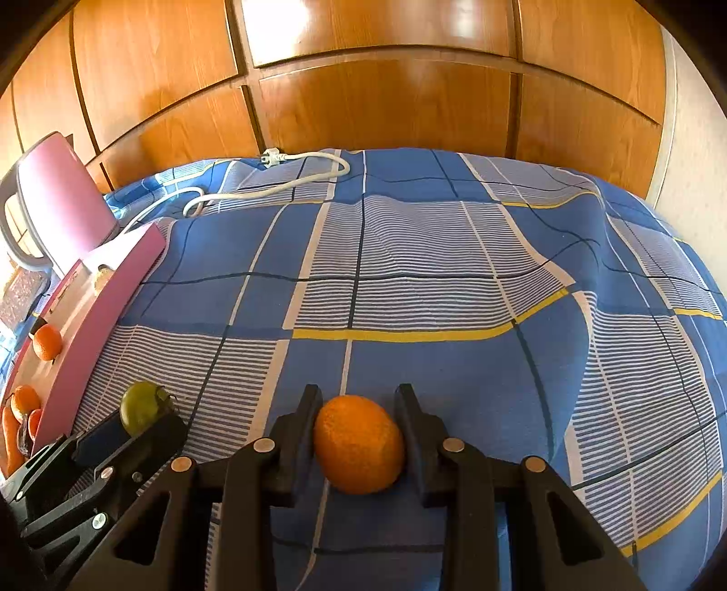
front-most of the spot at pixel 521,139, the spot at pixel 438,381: The spot at pixel 438,381.
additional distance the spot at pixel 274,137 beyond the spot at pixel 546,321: 0.223 metres.
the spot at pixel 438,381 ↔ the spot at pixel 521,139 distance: 0.417 metres.
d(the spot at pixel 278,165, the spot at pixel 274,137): 0.075 metres.
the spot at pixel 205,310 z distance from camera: 0.177 metres.
